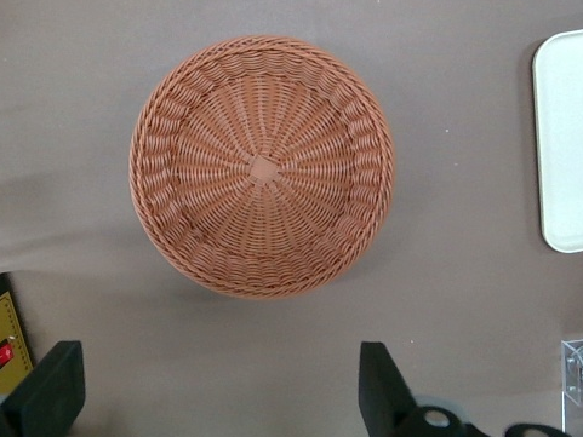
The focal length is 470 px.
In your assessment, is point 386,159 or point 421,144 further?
point 421,144

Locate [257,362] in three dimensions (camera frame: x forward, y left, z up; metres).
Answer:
(0.631, 0.046, -0.191)

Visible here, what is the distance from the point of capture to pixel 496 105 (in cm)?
57.5

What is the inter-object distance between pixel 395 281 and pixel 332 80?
268 mm

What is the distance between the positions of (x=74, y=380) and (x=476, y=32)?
0.57m

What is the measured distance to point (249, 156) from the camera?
0.56m

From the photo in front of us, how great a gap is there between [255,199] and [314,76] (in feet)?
0.52

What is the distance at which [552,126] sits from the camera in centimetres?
58.1

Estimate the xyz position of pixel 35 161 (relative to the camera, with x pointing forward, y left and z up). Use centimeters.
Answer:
(55.7, 31.6, 7.0)

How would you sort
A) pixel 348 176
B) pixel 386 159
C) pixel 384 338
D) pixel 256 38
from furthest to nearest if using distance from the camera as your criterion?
pixel 384 338
pixel 348 176
pixel 386 159
pixel 256 38

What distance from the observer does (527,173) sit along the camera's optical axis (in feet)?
1.95

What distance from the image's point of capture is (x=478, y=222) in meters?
0.61

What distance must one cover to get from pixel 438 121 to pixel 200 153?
11.38 inches

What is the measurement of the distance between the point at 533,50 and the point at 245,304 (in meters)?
0.47

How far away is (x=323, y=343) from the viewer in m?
0.63

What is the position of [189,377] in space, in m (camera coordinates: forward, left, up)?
(0.630, 0.137, -0.212)

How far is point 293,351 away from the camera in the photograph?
0.63 m

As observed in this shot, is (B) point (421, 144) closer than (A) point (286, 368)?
Yes

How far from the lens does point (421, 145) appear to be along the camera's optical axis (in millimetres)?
581

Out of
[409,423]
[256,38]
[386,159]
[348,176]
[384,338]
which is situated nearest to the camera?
[409,423]

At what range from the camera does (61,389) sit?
13.0 cm

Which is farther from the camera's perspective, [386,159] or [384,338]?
[384,338]

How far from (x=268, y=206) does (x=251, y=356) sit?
207 mm
